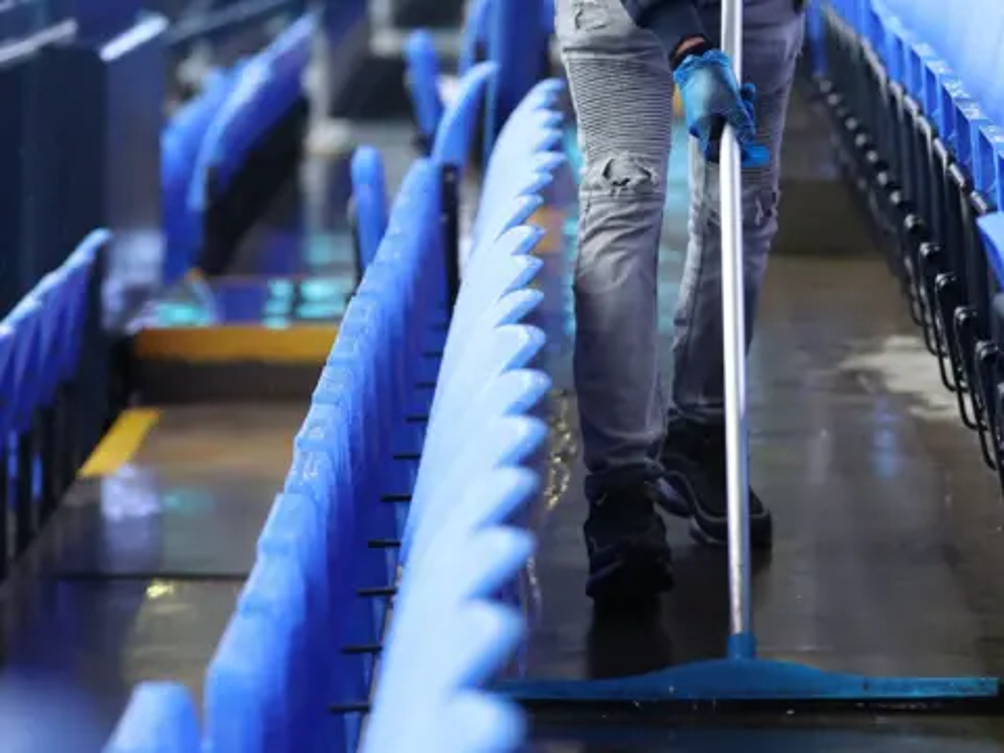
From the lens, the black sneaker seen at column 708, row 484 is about 450 centimetres away.
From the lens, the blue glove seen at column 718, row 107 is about 412 centimetres away.
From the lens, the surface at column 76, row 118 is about 606 centimetres away.
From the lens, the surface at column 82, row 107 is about 608 centimetres away.
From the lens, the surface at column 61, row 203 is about 595 centimetres away.
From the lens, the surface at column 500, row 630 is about 282 centimetres away.
